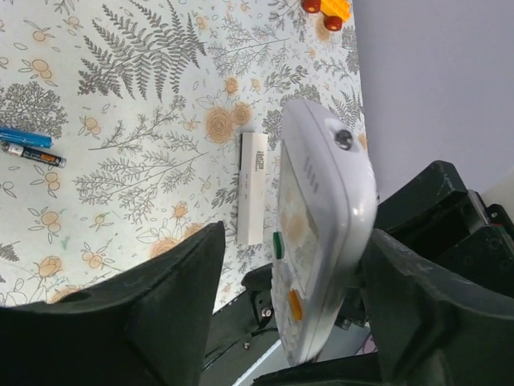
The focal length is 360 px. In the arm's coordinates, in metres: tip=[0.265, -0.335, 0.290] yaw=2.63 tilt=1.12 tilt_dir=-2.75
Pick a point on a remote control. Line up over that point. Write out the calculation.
Remote control: at (324, 179)
Going straight down, the gripper lands at: (57, 194)
Offset right in the picture ≈ -0.027 m, after correcting for the viewing angle (in raw pixels, the point is right of the landing spot)
Offset up in the picture ≈ 0.026 m
Picture right, in the arm's axes = (cos(yaw), sin(yaw)) = (cos(2.63), sin(2.63)) = (-0.872, 0.490)
Picture up, in the arm's axes = (-sin(yaw), cos(yaw)) = (-0.490, -0.872)
Move = offset right × picture right + offset up × picture up = -0.027 × (-0.872, 0.490) + 0.026 × (-0.490, -0.872) = (0.011, -0.036) m
Target = tip + move = (0.265, -0.335) + (0.011, -0.036) = (0.276, -0.371) m
Distance to move = √(0.011² + (-0.036)²) = 0.038 m
Lined up to begin with (within 0.02 m)? 0.038 ≥ 0.02, so no
